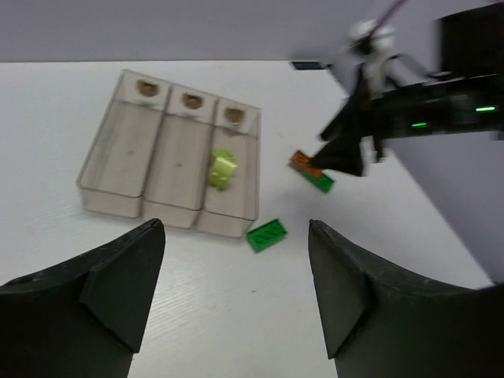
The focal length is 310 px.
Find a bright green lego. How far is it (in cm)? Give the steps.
Location: (266, 235)
Endpoints: (262, 226), (272, 245)
Apparent size = sqrt((272 - 262)^2 + (245 - 226)^2) = 21 px
Real size ≈ 3.3 cm
Distance = focal length * real size / apparent size = 310 * 3.3 / 21 = 48.7 cm
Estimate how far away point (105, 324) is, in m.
0.089
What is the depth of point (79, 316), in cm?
7.5
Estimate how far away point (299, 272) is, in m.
0.479
